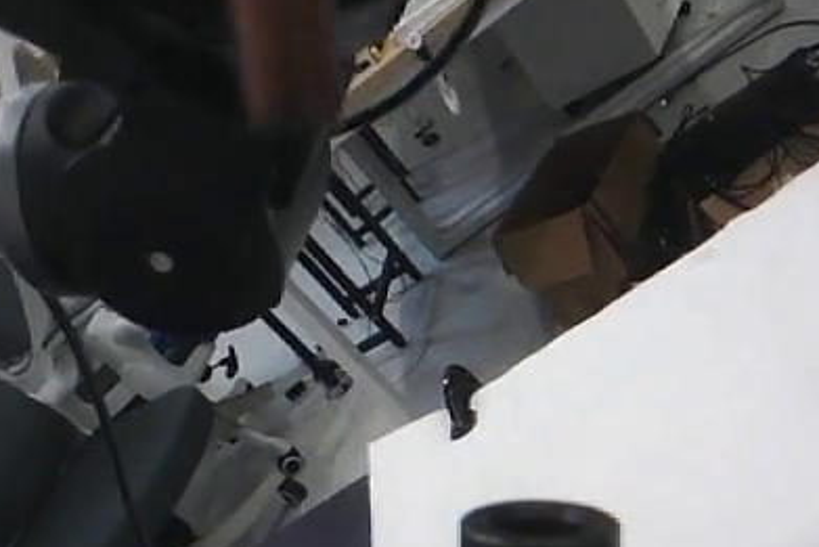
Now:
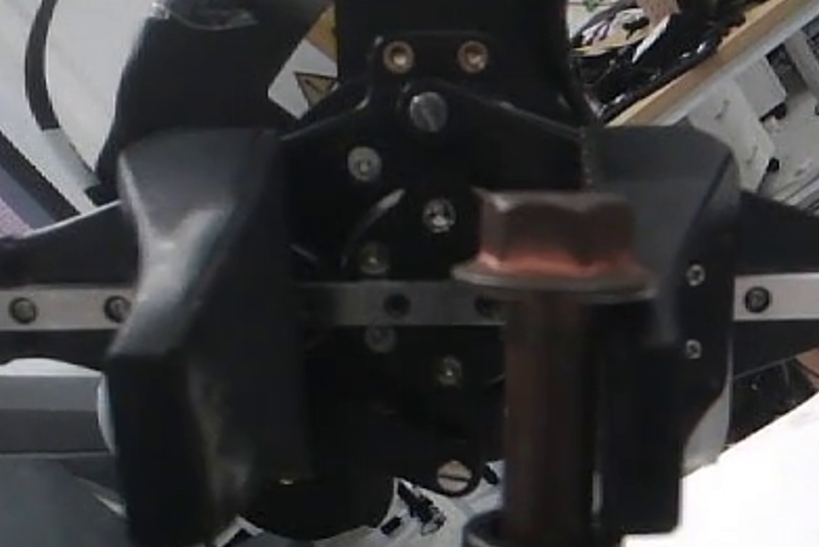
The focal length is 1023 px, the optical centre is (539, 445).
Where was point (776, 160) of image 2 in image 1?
[687, 3]
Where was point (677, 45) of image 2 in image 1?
out of view
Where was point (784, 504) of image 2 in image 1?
[687, 341]
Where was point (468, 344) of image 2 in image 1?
moved
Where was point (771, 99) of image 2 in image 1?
out of view
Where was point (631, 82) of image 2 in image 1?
out of view
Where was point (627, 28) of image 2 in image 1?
out of view
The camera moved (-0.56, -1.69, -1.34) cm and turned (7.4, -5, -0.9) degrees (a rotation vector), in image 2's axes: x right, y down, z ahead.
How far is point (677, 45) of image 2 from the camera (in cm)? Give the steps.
Match in image 1: out of view, so can't triangulate
Estimated depth ~ 171.4 cm
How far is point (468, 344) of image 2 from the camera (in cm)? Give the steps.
Match in image 1: it moved, so can't triangulate
Estimated depth ~ 17.4 cm
